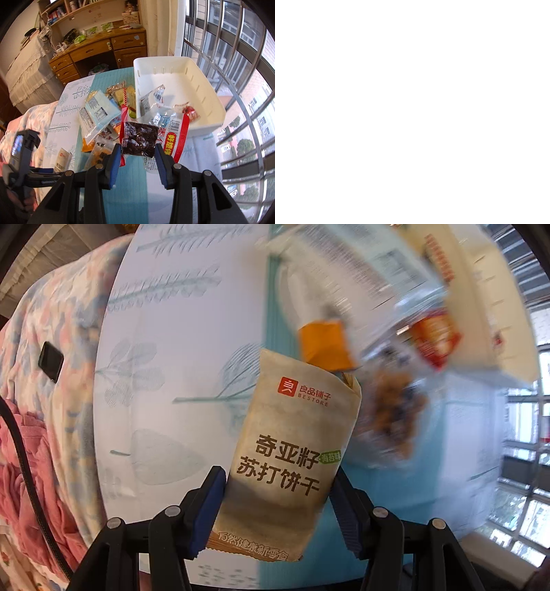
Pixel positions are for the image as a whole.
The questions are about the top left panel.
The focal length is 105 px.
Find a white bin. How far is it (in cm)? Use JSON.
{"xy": [202, 96], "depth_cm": 32.0}
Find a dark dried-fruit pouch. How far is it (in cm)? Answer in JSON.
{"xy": [140, 139], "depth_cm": 11.9}
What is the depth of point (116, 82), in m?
0.436
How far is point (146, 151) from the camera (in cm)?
11.8
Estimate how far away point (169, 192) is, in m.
0.213
